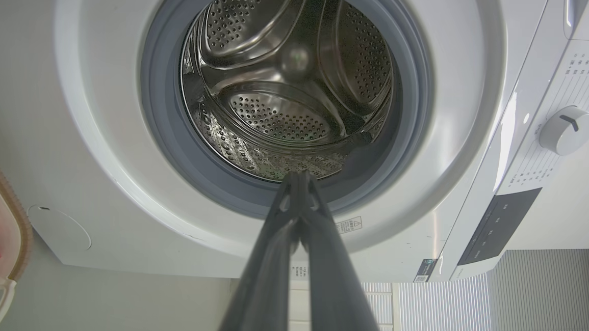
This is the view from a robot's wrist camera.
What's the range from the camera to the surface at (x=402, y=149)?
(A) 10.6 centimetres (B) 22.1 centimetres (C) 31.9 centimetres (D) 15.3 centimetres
C
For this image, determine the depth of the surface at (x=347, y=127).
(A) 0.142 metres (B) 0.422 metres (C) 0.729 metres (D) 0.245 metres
C
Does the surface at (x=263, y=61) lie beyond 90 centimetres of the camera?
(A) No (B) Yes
A
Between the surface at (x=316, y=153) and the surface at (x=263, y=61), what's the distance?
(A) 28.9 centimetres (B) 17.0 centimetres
A
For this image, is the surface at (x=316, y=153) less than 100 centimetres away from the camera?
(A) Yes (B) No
A
